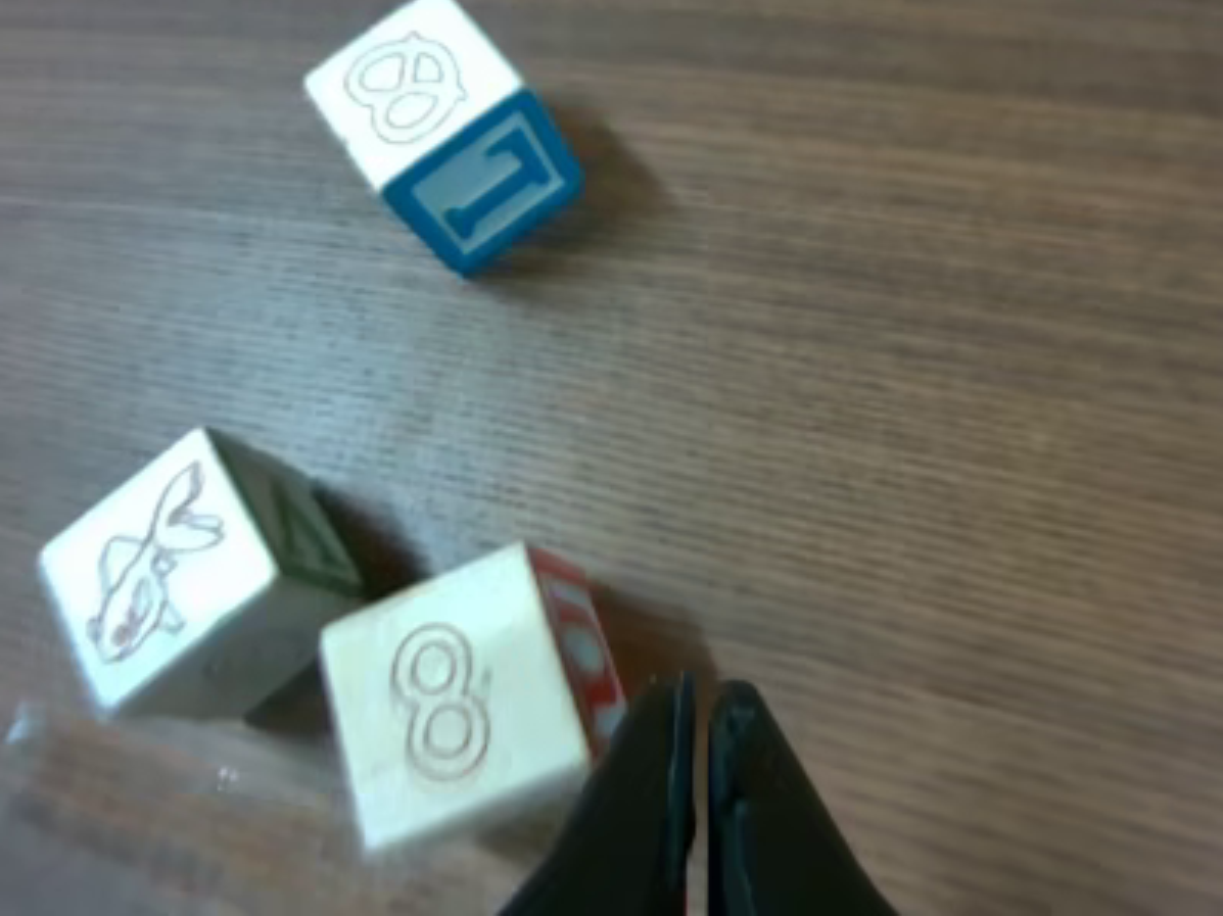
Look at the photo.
Could you tell me the width of the blue-edged cube near (x=424, y=102) in m? A rough figure will do.
Answer:
Around 0.03m.
How long is the blue-edged cube near (x=424, y=102) at its longest point in m? A rough figure will do.
Answer:
Around 0.04m.
In terms of distance to the camera, which is greater: the pale wooden cube near (x=200, y=577) or the blue-edged cube near (x=424, y=102)?
Answer:
The blue-edged cube.
